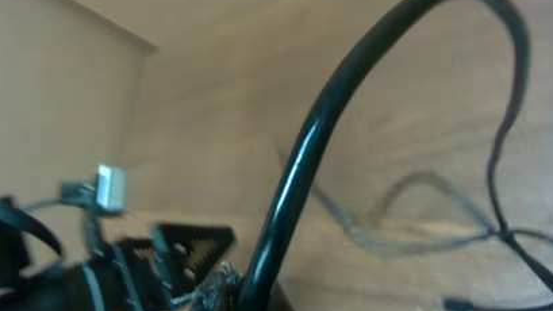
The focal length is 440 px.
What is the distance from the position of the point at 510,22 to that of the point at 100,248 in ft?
1.46

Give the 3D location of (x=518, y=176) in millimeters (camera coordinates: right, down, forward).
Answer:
(215, 18, 402)

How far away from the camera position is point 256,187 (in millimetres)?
639

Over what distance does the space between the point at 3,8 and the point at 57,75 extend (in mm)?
160

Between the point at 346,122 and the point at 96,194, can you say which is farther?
the point at 346,122

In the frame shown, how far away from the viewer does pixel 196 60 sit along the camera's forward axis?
872 millimetres

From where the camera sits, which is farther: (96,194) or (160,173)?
(160,173)

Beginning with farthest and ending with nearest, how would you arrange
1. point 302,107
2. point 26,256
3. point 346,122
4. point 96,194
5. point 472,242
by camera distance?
point 302,107
point 346,122
point 472,242
point 96,194
point 26,256

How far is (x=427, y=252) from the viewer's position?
17.30 inches

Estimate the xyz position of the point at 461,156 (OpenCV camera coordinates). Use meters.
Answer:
(0.182, 0.000, 0.442)

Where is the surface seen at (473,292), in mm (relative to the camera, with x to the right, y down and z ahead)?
(174, 121, 401)

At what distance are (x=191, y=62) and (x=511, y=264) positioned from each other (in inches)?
26.89

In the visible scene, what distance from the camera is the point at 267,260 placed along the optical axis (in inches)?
3.22

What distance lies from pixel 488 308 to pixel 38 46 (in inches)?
35.38

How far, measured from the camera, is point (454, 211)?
43.3 cm

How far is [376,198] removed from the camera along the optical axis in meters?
0.50

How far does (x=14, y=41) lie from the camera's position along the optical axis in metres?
0.84

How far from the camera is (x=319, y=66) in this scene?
61.7 cm

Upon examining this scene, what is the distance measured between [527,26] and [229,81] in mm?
469

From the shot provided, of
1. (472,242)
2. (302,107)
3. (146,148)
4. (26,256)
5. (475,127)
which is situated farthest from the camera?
(146,148)

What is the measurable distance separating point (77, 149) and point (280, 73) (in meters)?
0.51

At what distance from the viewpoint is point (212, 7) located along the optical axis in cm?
79.6

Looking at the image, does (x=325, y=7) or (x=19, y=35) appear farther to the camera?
(x=19, y=35)
